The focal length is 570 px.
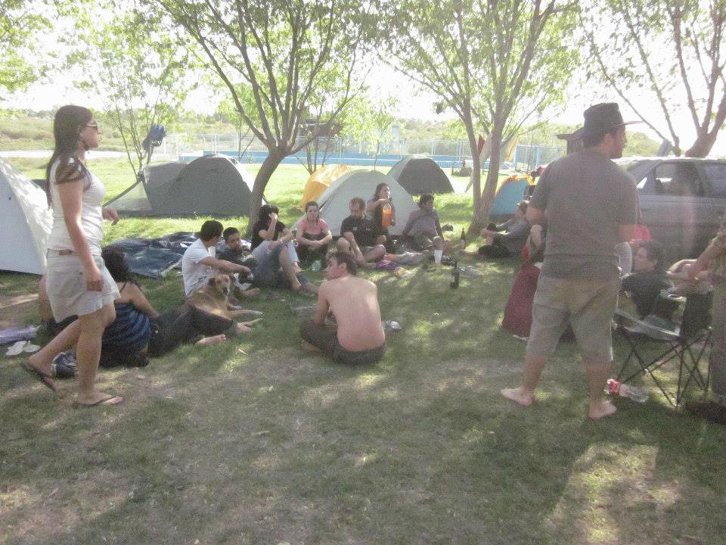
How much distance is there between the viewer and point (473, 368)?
426 centimetres

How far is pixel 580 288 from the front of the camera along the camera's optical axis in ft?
10.1

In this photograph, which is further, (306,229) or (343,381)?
(306,229)

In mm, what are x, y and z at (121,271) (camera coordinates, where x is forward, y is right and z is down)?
(4074, -1735, -8)

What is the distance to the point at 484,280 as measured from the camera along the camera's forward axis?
6.95 meters

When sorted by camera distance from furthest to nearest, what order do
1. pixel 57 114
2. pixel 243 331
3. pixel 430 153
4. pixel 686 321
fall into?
1. pixel 430 153
2. pixel 243 331
3. pixel 686 321
4. pixel 57 114

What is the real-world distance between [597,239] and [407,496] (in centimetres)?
164

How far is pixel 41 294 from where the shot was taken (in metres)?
4.51

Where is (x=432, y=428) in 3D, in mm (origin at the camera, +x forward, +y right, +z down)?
(3295, 406, 907)

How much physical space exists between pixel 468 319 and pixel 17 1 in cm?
819

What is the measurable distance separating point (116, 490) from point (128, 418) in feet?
2.29

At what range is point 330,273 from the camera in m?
4.33

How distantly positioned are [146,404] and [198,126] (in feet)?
77.1

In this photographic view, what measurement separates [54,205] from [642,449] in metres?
3.38

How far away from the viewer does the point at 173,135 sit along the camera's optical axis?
88.1 ft

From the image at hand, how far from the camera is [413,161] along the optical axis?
16062 millimetres

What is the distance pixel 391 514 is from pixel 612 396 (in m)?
1.94

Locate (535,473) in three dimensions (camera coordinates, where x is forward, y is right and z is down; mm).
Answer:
(2863, 872, 1013)

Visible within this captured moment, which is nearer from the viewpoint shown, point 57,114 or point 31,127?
point 57,114

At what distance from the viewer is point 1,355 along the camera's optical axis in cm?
422

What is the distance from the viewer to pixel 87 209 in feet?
9.73

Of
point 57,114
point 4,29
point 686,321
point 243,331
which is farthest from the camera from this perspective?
point 4,29

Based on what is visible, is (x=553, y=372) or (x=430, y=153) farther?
(x=430, y=153)
